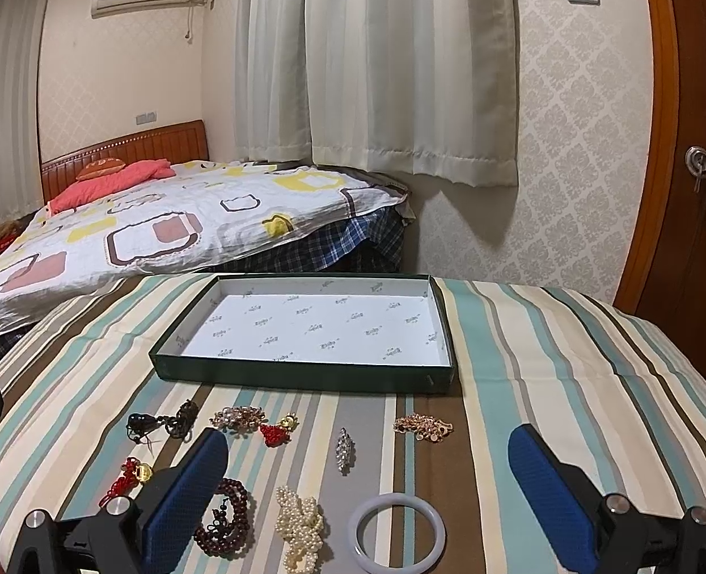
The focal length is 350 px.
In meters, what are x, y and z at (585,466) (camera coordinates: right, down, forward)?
(0.210, 0.153, 0.228)

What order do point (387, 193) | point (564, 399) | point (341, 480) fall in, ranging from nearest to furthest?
point (341, 480) < point (564, 399) < point (387, 193)

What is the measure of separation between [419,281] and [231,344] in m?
0.28

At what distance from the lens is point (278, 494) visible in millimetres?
220

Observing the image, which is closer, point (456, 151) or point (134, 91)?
point (456, 151)

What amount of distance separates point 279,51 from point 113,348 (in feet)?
4.41

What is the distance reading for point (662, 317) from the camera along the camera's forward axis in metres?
0.60

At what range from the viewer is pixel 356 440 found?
0.916 ft

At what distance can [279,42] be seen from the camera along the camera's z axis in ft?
3.89

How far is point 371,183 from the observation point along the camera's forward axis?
1.18 metres

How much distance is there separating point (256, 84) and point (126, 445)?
1646 millimetres

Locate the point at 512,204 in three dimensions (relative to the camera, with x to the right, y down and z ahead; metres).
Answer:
(0.429, -0.237, 0.858)

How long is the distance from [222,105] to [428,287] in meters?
2.47

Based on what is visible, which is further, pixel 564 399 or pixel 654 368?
pixel 654 368

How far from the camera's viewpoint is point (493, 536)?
0.606ft

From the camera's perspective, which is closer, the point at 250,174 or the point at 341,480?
the point at 341,480

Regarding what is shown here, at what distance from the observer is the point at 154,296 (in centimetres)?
53.8

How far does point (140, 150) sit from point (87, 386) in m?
2.57

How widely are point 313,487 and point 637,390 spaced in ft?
1.28

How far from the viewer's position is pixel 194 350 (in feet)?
1.31

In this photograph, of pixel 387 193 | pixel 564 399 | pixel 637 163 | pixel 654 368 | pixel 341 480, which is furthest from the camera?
pixel 387 193

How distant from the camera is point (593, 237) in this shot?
70.2 centimetres

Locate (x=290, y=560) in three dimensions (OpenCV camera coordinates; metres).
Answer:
(-0.044, 0.178, 0.174)
